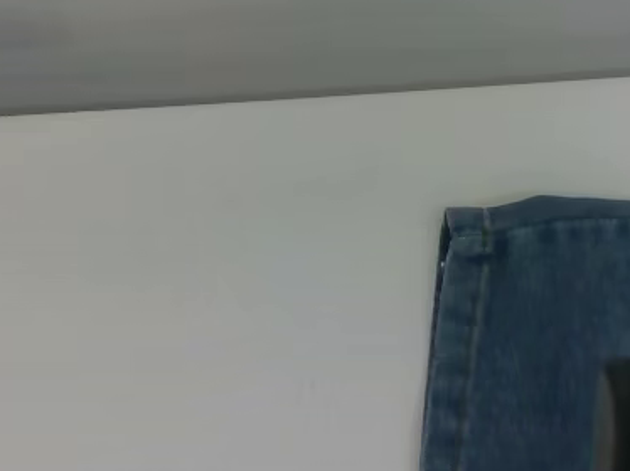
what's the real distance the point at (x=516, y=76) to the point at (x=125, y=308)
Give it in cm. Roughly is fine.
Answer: 27 centimetres.
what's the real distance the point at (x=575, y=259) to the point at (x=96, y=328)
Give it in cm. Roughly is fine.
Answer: 22 centimetres.
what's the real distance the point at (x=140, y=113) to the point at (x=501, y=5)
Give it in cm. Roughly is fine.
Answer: 20 centimetres.
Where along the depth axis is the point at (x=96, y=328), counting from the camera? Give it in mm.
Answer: 478 millimetres.
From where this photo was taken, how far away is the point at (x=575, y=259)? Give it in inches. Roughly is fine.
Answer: 18 inches.
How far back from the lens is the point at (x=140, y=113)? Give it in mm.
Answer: 529 millimetres.
